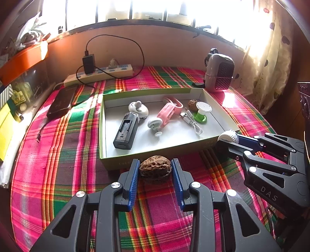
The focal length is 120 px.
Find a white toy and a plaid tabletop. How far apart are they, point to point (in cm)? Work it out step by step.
White toy: pixel (138, 109), depth ~ 21.3 cm
Plaid tabletop: pixel (58, 155), depth ~ 15.6 cm
Gap in the image plane ~ 16.2 cm
Depth gap = 21.3 - 15.6 = 5.7 cm
Total distance = sqrt(gap in the image plane**2 + depth gap**2) = sqrt(16.2**2 + 5.7**2) = 17.2 cm
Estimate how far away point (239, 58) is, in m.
0.49
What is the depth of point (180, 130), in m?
0.22
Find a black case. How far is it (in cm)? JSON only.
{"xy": [127, 131], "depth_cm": 17.7}
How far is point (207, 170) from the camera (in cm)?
16.7
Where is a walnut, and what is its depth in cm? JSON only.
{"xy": [155, 168], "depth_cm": 10.1}
